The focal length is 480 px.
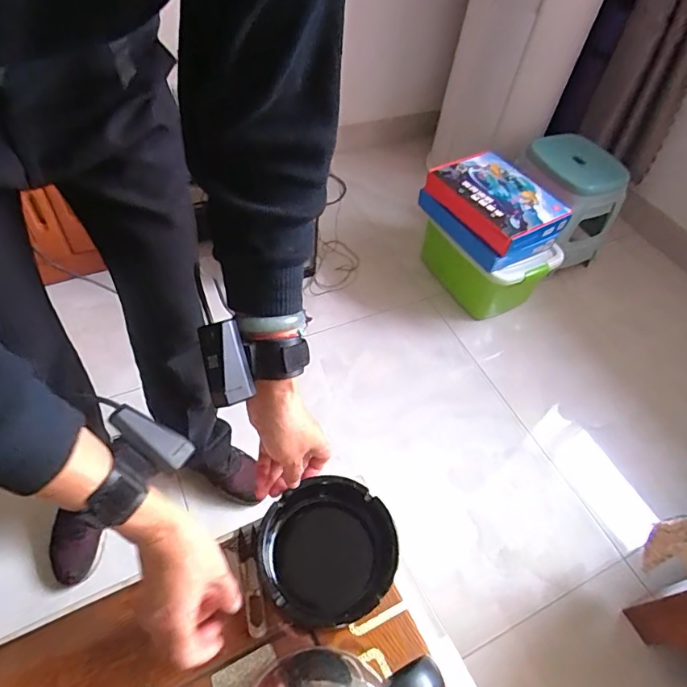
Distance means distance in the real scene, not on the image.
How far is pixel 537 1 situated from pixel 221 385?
143.9 centimetres

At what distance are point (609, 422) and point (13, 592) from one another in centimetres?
147.1

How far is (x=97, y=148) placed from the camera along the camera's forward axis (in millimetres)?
525

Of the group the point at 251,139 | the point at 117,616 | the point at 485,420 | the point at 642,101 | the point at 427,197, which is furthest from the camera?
the point at 642,101

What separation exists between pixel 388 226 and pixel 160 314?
1.208m

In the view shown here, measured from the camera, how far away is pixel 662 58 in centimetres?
138.3

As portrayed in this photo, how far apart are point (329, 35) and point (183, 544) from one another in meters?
0.395

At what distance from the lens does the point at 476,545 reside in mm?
990

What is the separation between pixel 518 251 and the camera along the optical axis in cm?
120.0

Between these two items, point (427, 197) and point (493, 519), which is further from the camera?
point (427, 197)

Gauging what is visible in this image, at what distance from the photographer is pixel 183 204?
0.618 metres

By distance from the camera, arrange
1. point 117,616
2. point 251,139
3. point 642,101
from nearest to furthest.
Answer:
point 251,139, point 117,616, point 642,101

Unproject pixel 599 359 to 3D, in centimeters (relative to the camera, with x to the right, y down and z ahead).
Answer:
(76.1, 4.7, 143.2)

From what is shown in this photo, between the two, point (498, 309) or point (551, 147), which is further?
point (551, 147)

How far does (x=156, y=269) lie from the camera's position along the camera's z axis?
25.89 inches

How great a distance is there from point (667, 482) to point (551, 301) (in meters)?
0.634

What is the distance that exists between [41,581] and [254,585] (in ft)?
2.145

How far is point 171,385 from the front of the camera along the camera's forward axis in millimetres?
777

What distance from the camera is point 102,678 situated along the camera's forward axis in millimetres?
428

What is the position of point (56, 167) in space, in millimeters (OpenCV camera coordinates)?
(-311, -191, 523)

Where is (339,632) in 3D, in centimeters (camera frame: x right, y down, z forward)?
(-0.4, 27.6, 46.1)

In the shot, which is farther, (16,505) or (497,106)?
(497,106)

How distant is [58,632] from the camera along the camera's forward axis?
442 mm
